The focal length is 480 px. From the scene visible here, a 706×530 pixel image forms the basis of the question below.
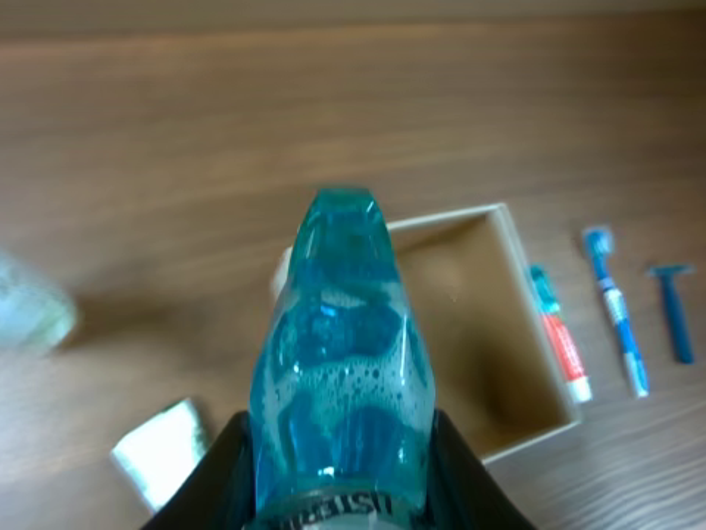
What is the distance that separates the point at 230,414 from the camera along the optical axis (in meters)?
0.399

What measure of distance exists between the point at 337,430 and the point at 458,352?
412 mm

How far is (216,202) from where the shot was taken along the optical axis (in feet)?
1.451

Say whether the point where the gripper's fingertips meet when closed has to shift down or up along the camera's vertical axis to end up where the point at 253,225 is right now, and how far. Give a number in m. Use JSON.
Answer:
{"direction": "up", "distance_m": 0.070}

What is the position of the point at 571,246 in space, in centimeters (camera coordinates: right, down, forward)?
(24.3, -2.1, 53.5)

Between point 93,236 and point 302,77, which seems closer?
point 93,236

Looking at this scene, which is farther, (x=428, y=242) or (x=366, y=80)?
(x=366, y=80)

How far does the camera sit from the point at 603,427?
0.489 m

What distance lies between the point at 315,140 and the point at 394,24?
0.185 metres

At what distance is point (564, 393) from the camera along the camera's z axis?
0.375m

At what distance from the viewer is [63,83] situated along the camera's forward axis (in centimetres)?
43.3

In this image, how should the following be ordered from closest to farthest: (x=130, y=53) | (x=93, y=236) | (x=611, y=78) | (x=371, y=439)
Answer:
(x=371, y=439), (x=93, y=236), (x=130, y=53), (x=611, y=78)

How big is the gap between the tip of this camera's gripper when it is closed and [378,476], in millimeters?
26

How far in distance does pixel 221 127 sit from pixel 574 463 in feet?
1.568

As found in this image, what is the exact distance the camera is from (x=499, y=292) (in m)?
0.424

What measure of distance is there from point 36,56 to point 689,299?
73.7 cm

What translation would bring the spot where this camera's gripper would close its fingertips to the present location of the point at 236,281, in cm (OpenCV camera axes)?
(-10.3, -1.9, 33.3)

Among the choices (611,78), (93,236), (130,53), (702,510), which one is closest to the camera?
(93,236)

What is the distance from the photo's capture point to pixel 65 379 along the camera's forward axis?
1.224 ft

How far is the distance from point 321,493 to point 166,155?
433 millimetres

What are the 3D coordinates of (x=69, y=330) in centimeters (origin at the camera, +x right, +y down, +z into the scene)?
(-22.9, 5.3, 38.0)

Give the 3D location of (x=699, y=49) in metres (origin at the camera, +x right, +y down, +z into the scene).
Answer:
(0.493, -0.307, 0.681)

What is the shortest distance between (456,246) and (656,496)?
0.327m

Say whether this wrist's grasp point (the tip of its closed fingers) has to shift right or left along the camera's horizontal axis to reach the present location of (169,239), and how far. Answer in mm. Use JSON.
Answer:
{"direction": "left", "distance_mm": 161}

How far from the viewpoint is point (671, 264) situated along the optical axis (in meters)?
0.568

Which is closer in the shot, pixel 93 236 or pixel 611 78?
pixel 93 236

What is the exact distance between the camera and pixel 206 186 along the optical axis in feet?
1.455
